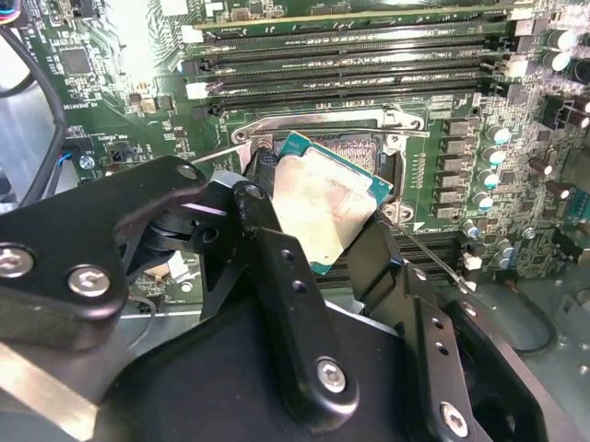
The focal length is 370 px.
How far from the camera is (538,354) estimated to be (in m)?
0.207

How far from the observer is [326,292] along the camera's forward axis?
0.828ft

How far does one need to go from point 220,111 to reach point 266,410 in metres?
0.149

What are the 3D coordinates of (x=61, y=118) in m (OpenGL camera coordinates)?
(-0.114, 0.050, -0.178)

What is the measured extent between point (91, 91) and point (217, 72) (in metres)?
0.067

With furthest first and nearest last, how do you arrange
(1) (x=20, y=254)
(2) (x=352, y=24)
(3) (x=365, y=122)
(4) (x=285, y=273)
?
(3) (x=365, y=122) > (2) (x=352, y=24) > (4) (x=285, y=273) > (1) (x=20, y=254)

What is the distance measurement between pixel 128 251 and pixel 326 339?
0.051 m

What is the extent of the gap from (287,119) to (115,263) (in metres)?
0.142

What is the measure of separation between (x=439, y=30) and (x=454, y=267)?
14.4 cm

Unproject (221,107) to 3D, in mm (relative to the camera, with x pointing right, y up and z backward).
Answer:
(-35, 56, -181)

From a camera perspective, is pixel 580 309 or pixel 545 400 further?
pixel 580 309

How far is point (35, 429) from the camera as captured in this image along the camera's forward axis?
191mm

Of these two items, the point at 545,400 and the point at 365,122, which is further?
the point at 365,122

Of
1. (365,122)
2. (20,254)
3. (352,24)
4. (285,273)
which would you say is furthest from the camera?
(365,122)

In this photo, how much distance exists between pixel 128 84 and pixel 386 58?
12.8 centimetres

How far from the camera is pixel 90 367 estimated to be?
5.7 cm

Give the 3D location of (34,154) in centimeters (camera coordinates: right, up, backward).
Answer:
(-15.3, 3.9, -21.4)

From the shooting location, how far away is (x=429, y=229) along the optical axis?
231 mm

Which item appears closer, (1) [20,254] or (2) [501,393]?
(1) [20,254]

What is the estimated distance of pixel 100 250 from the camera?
0.218 feet

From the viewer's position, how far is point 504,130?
190 mm

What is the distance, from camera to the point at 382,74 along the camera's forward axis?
0.591ft

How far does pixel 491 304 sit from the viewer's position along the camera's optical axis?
0.242 meters
